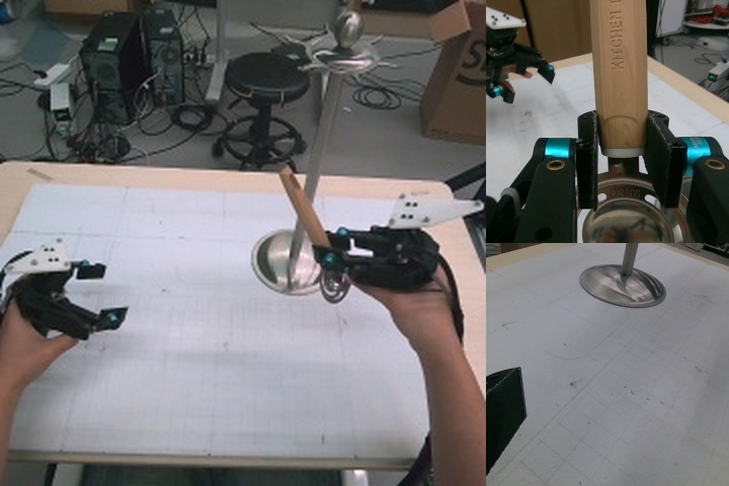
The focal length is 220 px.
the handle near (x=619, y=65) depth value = 9.4 centimetres
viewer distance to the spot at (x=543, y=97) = 52.3 centimetres
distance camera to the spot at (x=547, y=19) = 172.2 centimetres
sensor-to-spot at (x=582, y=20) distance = 185.6 centimetres
